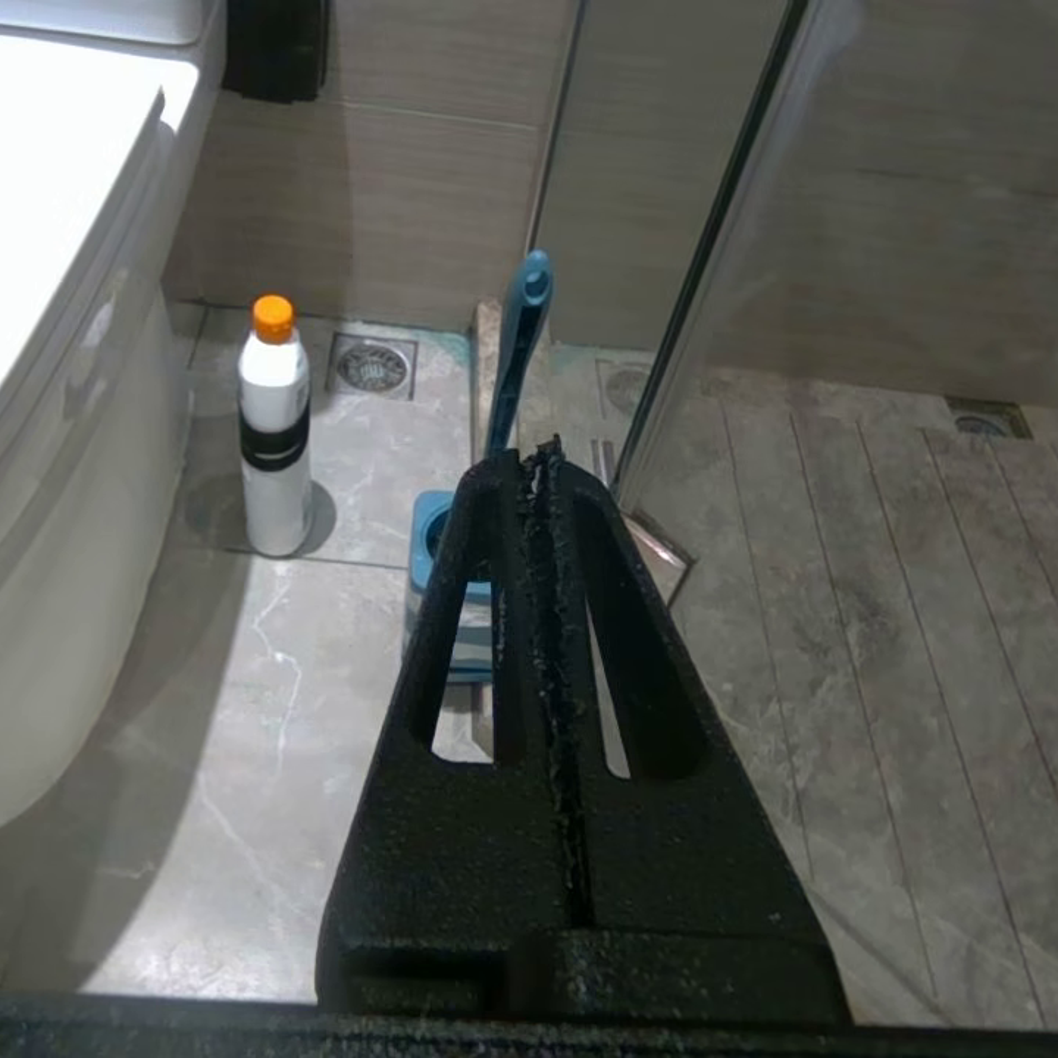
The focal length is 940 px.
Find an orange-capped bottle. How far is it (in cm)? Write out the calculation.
Position in the image: (274, 426)
Endpoints: (239, 425), (309, 424)
Apparent size = sqrt((309 - 239)^2 + (425 - 424)^2) = 70 px
Real size ≈ 5.4 cm
Distance = focal length * real size / apparent size = 940 * 5.4 / 70 = 72.5 cm
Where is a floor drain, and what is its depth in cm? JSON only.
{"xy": [372, 363], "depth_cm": 98.7}
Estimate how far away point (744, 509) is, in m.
0.877
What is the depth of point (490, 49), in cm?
79.7
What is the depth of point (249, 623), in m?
0.795
